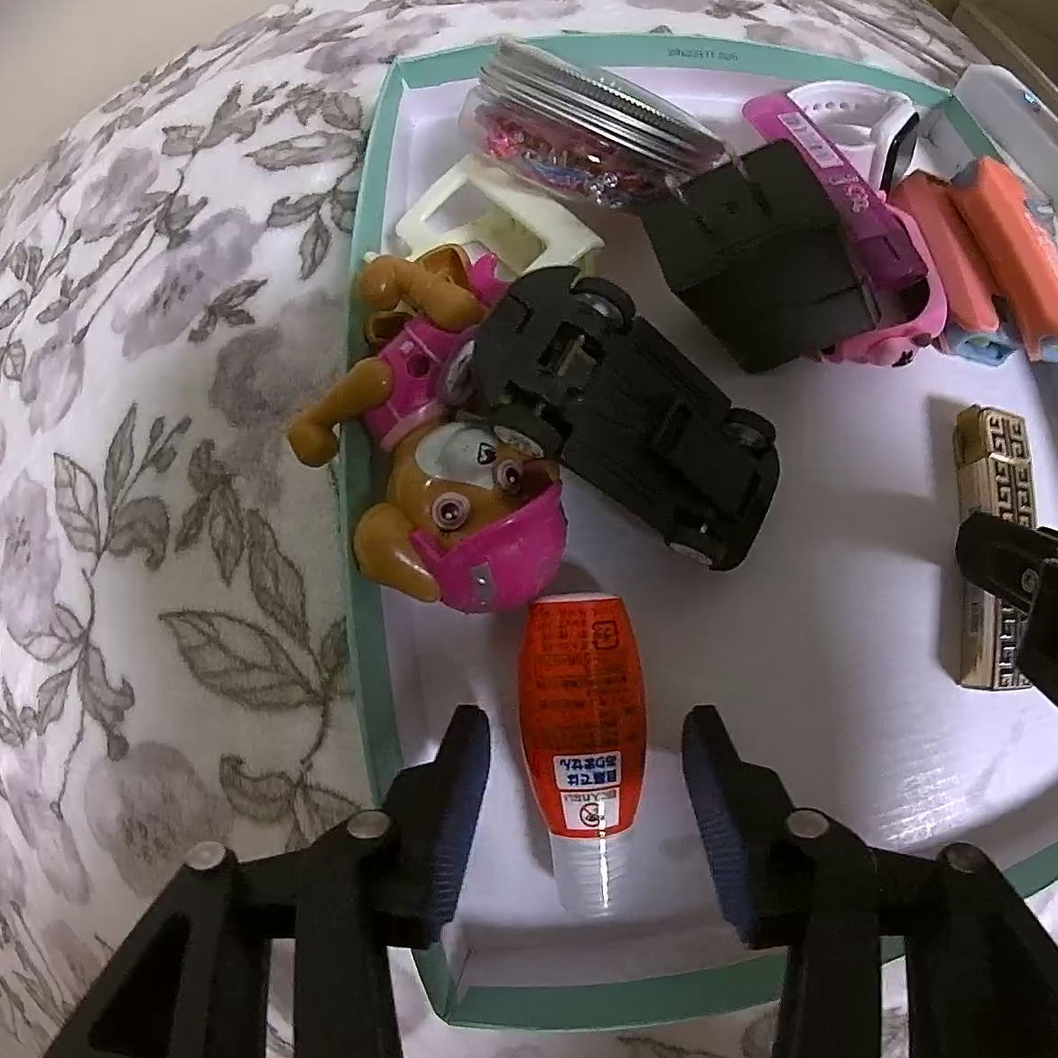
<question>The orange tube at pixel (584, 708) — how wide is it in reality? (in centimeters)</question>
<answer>roughly 2.7 centimeters</answer>
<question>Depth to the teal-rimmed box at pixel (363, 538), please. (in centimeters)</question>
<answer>Close to 10.5 centimeters.</answer>
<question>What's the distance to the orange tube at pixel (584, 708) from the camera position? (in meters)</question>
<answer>About 0.112 meters.</answer>
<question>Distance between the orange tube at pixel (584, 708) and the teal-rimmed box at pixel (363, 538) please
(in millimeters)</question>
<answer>Roughly 57 millimeters in a straight line.</answer>
